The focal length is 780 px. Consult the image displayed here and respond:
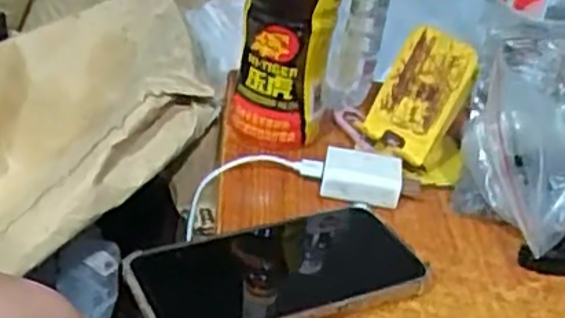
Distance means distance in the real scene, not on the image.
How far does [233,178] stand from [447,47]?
0.18 m

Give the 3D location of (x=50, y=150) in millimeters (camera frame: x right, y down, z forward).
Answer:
(-236, -8, 781)

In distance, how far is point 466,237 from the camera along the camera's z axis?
1.709ft

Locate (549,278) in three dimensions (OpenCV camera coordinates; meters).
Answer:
(0.165, 0.074, 0.493)

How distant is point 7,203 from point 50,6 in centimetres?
79.8

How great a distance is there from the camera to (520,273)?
0.49 metres

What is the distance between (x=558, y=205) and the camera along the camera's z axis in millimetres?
491

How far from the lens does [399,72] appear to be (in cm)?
57.8

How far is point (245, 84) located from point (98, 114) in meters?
0.27

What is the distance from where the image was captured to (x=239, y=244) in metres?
0.64

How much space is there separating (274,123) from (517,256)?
0.625 feet

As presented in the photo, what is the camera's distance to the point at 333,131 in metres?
0.60

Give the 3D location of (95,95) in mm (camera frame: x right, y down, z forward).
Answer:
(-193, -65, 797)

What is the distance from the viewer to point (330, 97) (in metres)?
0.65

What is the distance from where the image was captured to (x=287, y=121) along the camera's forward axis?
568mm

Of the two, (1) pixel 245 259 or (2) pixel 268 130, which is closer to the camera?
(2) pixel 268 130

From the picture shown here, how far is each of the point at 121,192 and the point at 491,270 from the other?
33.3cm

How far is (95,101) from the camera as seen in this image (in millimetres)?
797

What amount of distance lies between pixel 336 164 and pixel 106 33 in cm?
39.4
